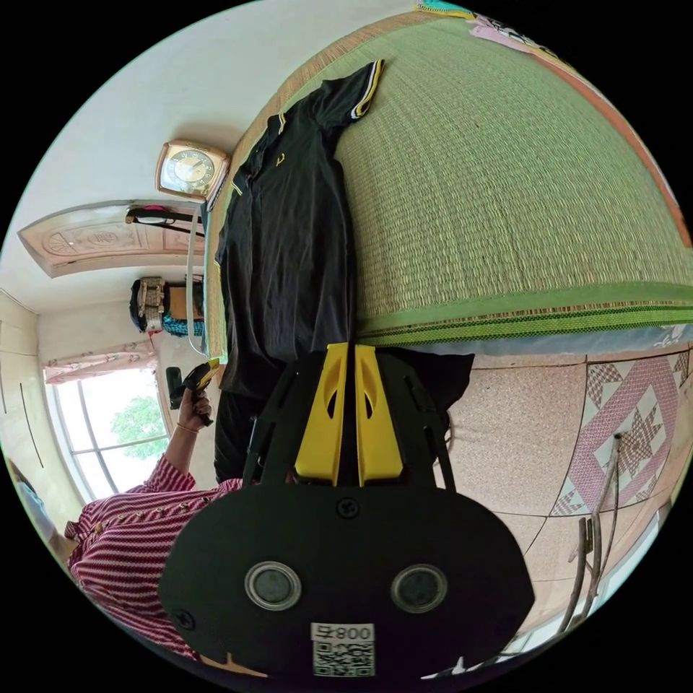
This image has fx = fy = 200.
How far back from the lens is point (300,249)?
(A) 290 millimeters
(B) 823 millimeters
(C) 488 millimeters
A

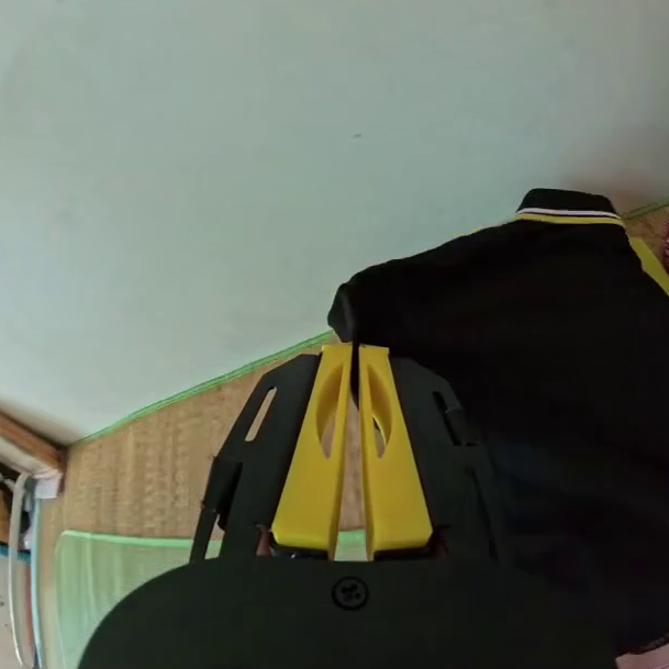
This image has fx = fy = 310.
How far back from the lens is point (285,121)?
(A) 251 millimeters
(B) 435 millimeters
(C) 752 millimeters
A

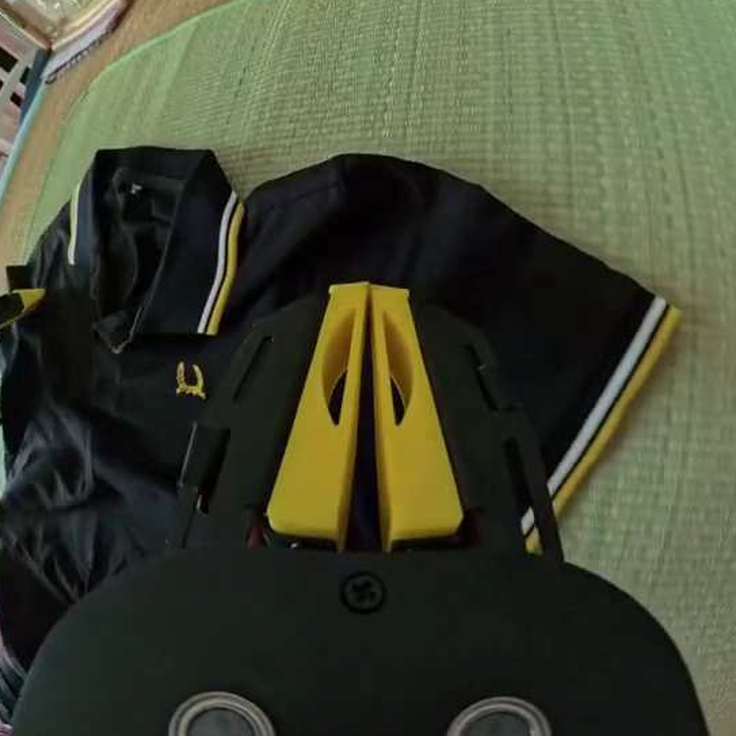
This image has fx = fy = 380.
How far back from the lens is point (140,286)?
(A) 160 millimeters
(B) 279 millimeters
B

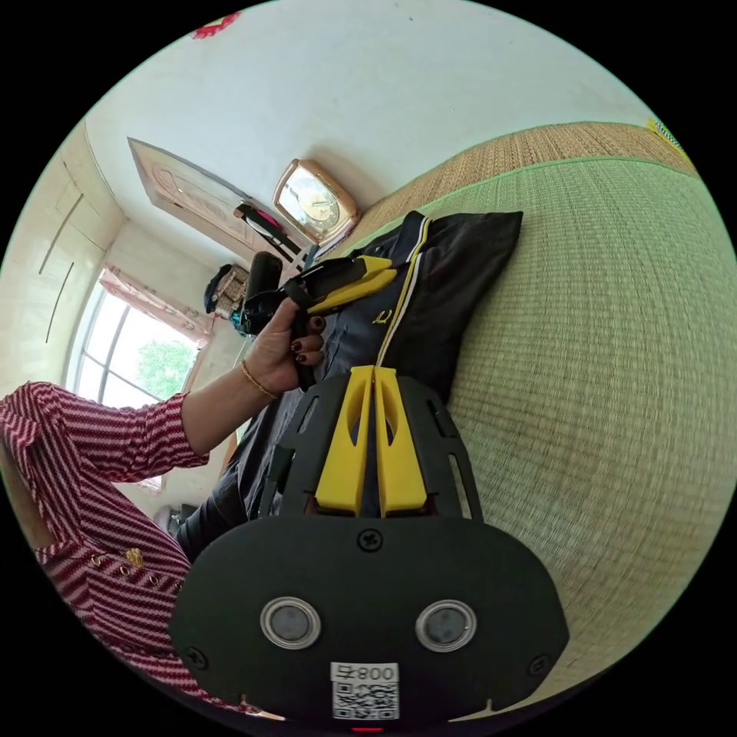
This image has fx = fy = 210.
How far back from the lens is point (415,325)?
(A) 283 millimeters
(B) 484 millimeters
A

